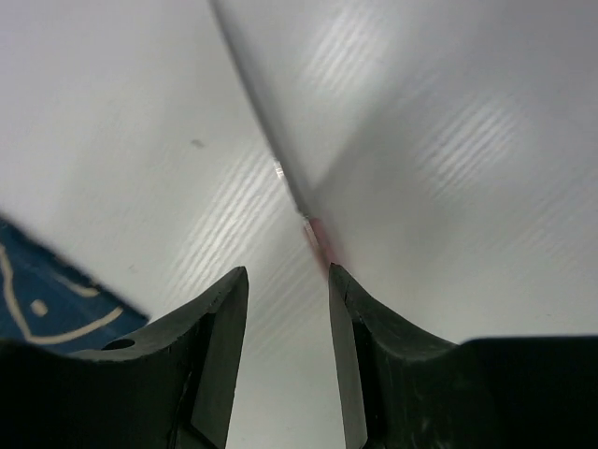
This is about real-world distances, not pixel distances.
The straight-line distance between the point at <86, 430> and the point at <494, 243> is 7.4 inches.
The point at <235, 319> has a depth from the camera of 4.8 inches.
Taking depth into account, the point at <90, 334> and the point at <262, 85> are 7.6 inches apart.
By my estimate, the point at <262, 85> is 7.0 inches from the camera.
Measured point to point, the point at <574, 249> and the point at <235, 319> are 6.6 inches apart.
